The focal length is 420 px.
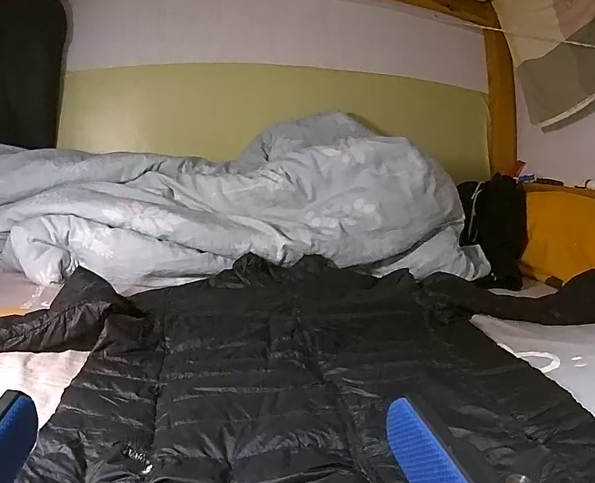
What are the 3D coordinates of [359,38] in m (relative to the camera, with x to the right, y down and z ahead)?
(0.232, -0.664, 1.239)

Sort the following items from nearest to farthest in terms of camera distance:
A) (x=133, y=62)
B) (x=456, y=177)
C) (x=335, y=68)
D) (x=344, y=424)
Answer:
(x=344, y=424) → (x=133, y=62) → (x=335, y=68) → (x=456, y=177)

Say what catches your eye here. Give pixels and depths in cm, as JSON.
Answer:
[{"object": "long black puffer jacket", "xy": [245, 417], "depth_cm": 34.3}, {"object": "rumpled grey duvet", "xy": [211, 208], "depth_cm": 89.7}]

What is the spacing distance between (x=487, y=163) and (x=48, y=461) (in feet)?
5.117

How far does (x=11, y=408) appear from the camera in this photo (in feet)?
0.259

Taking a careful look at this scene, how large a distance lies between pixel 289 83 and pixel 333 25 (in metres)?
0.264

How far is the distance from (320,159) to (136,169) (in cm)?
43.1

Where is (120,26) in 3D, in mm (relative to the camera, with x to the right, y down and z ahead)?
(-501, -673, 1056)

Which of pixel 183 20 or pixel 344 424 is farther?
pixel 183 20

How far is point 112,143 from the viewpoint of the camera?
110.8cm

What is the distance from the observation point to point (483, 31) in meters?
1.334

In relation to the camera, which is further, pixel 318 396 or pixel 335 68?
pixel 335 68

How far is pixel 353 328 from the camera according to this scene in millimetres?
563

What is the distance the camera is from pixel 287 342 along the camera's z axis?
505 mm

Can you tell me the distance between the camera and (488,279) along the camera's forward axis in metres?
0.899

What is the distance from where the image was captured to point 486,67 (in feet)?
4.476

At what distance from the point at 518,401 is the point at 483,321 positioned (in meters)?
0.295

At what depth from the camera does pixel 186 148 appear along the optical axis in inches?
45.75
